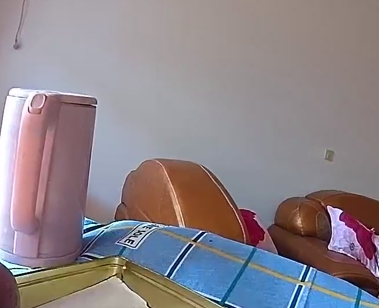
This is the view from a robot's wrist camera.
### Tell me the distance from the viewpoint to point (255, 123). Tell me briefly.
The camera is separated from point (255, 123) by 269.4 centimetres.

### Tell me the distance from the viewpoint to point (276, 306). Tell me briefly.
The camera is separated from point (276, 306) by 37.6 centimetres.

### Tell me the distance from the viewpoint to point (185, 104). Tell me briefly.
The camera is separated from point (185, 104) by 256.4 centimetres.

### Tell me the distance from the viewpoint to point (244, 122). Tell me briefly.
The camera is separated from point (244, 122) by 267.5 centimetres.

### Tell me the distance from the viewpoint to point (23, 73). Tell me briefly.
The camera is separated from point (23, 73) by 228.8 centimetres.

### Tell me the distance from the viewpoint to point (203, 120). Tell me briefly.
The camera is separated from point (203, 120) by 260.3 centimetres.

